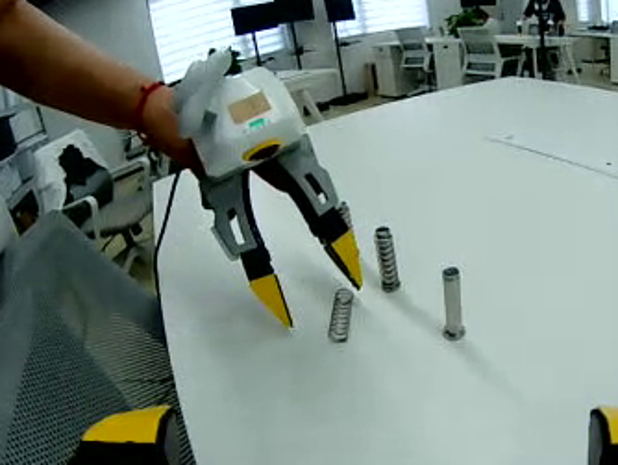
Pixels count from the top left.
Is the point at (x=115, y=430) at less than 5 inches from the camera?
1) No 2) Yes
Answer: 2)
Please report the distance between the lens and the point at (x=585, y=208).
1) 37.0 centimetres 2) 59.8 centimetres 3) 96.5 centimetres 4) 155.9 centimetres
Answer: 1)
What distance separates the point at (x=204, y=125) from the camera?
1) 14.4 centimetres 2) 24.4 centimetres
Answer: 2)
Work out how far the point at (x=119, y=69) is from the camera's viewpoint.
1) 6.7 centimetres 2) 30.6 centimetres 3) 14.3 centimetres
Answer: 2)
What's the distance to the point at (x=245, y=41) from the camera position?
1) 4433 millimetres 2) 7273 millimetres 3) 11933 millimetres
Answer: 1)
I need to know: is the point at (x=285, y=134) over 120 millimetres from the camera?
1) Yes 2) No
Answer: 1)
